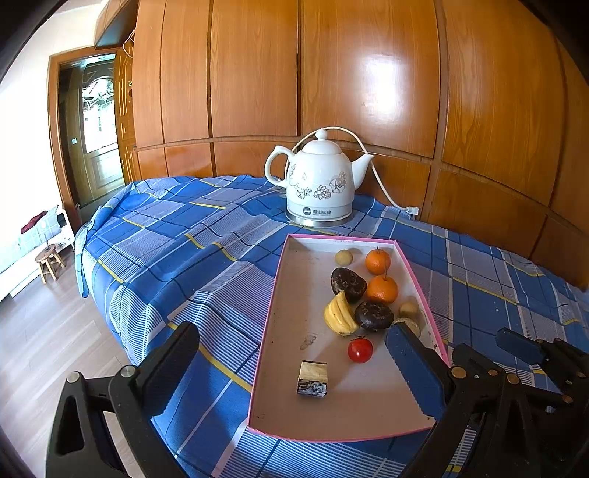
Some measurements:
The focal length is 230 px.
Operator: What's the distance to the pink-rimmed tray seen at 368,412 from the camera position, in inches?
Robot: I'd estimate 6.4 inches.
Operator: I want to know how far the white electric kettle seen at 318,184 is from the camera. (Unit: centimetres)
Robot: It's about 41.4 centimetres away.
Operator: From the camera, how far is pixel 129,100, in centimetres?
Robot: Approximately 139.3 centimetres.
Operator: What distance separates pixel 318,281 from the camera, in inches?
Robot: The depth is 12.5 inches.
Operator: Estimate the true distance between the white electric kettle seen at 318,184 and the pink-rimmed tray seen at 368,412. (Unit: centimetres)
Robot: I'd say 37.8 centimetres.
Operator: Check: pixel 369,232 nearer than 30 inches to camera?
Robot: yep
